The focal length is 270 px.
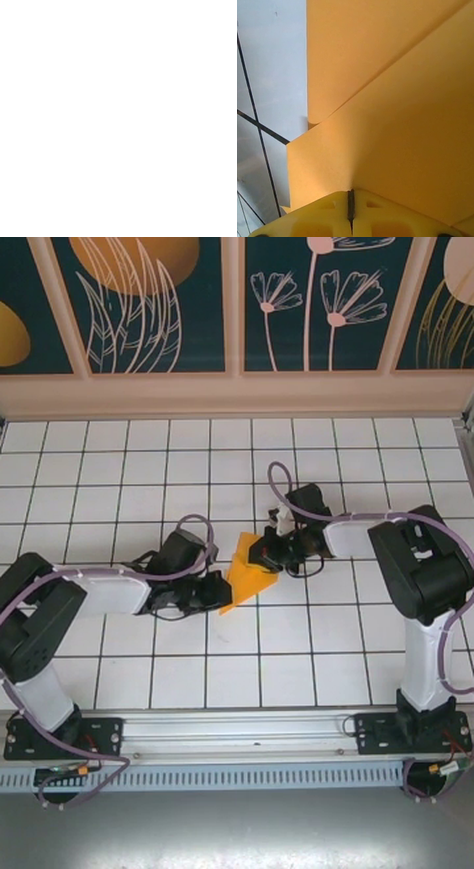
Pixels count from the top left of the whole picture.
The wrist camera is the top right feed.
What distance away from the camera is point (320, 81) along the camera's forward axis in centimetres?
8.7

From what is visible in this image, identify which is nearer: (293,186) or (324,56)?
(324,56)

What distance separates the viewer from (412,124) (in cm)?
6.6

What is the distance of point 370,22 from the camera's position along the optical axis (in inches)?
2.50

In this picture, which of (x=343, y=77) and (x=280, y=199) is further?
(x=280, y=199)

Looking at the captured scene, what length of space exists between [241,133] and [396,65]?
0.15m

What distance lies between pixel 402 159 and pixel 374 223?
1.8 centimetres

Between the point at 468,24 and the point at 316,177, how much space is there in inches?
3.48

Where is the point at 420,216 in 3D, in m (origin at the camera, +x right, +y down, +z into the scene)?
(0.017, 0.026, 0.072)

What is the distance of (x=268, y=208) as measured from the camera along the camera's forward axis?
192 mm

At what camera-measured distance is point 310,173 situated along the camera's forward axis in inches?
4.69

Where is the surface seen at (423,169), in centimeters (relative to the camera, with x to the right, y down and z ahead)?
(1.7, 1.3, 6.8)

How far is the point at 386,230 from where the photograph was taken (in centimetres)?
7.0

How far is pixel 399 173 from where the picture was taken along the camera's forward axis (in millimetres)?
75

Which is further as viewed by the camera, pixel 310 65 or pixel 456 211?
pixel 310 65

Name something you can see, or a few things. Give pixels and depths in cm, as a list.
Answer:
- folded layers (436, 97): 5.8 cm

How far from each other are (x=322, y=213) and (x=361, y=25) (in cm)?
5.1

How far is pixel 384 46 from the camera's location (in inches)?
2.48
